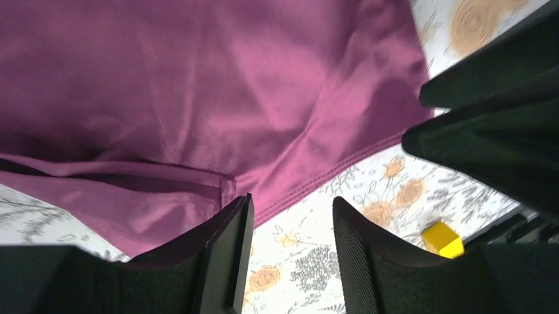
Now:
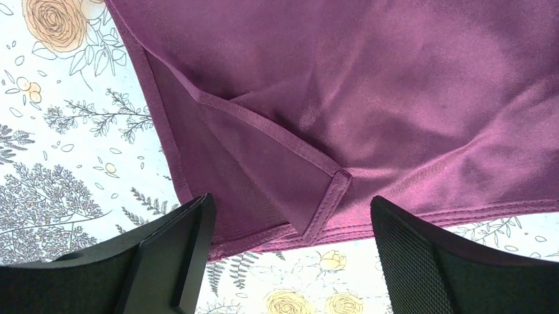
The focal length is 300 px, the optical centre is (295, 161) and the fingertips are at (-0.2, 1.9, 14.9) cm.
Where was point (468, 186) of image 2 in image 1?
[316, 158]
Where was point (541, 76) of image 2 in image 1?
[335, 68]
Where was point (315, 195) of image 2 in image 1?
[214, 204]
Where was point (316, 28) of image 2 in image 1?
[146, 81]
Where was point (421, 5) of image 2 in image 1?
[230, 41]
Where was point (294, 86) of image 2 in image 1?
[147, 132]
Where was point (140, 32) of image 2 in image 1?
out of view
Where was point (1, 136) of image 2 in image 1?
out of view
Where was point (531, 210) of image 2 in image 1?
[360, 158]
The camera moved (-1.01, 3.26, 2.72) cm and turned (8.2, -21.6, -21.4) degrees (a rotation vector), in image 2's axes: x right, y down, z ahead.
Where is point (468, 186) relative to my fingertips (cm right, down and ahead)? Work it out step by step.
Match in image 1: (316, 158)
Lens distortion: small
Corrected for the turn = (316, 158) rotated by (-8.2, 21.6, 21.4) degrees = (428, 234)
Parallax in y = 234 - 186 = 48 px
Pixels from centre = 234 - 161 = 73 px
Depth = (focal length * move down - pixels from centre * move ahead) / parallax = (300 * 3.26 - 73 * 2.72) / 48 = (978 - 198.56) / 48 = 779.44 / 48 = 16.2 cm
Right of the camera = (x - centre x) * depth / focal length = (468 - 295) * 16.2 / 300 = 9.3 cm
Down from the camera = (y - centre y) * depth / focal length = (186 - 161) * 16.2 / 300 = 1.4 cm
Offset = (right, down, depth) - fingertips = (9.3, 1.4, 16.2) - (-0.2, 1.9, 14.9) = (9.5, -0.5, 1.3) cm
Between the fingers? no
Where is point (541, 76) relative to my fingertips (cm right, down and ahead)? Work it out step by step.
Match in image 1: (335, 68)
Lens distortion: small
Corrected for the turn = (335, 68) rotated by (-8.2, 21.6, 21.4) degrees = (486, 148)
Parallax in y = 148 - 76 = 72 px
Pixels from centre = 148 - 161 = -13 px
Depth = (focal length * move down - pixels from centre * move ahead) / parallax = (300 * 3.26 - (-13) * 2.72) / 72 = (978 - (-35.36)) / 72 = 1013.36 / 72 = 14.1 cm
Right of the camera = (x - centre x) * depth / focal length = (541 - 295) * 14.1 / 300 = 11.6 cm
Down from the camera = (y - centre y) * depth / focal length = (76 - 161) * 14.1 / 300 = -4.0 cm
Offset = (right, down, depth) - fingertips = (11.6, -4.0, 14.1) - (-0.2, 1.9, 14.9) = (11.8, -5.9, -0.8) cm
Between the fingers? no
